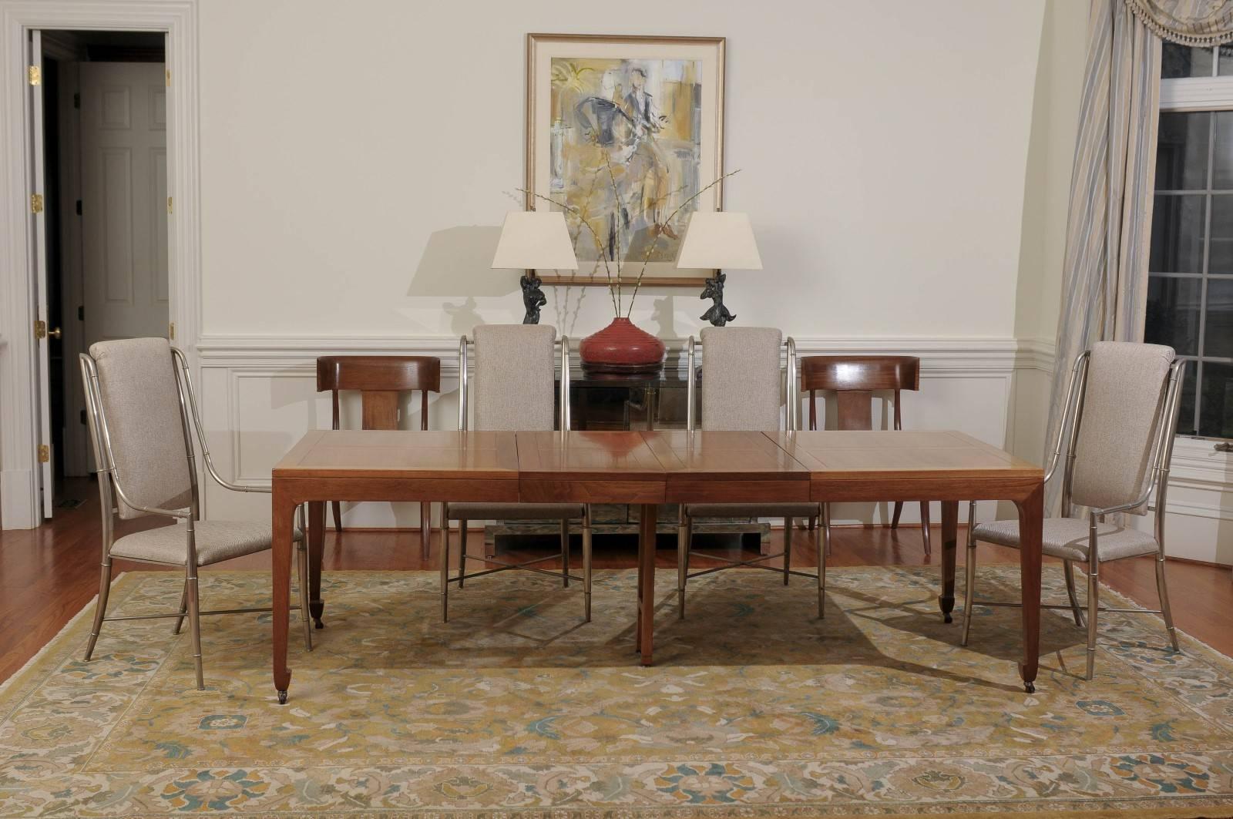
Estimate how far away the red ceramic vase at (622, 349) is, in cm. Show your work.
Edge pixels: (578, 346), (665, 346)
Real span ≈ 37.7 cm
Span in the image = 665 - 578 = 87 px
Focal length ≈ 1200 px
Depth = focal length × real span / span in the image = 1200 × 37.7 / 87 = 520.0 cm
